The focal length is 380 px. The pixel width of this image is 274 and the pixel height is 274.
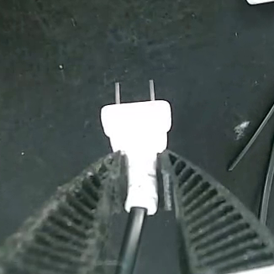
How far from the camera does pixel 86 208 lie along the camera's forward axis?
0.10 metres

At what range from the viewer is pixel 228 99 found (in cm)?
22.0

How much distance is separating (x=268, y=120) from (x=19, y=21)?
152 millimetres

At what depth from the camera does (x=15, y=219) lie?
20.4 centimetres

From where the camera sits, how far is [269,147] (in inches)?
9.34

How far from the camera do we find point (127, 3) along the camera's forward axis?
189mm

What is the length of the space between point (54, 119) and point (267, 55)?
127 millimetres

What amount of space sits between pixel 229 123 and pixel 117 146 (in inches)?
4.04

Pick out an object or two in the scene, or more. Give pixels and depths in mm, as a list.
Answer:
- white two-prong plug (135, 124): 141 mm

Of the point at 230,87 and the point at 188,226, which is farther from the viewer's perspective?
the point at 230,87

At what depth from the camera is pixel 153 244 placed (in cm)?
23.4

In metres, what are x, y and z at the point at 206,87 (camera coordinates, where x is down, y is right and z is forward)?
(-0.028, 0.039, 0.213)

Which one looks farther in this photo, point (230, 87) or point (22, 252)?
point (230, 87)

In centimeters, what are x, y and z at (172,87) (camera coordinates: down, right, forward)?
(-2.7, 1.9, 20.8)

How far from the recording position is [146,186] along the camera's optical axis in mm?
132

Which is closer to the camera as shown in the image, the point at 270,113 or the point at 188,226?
the point at 188,226

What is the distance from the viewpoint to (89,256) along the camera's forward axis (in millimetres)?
92
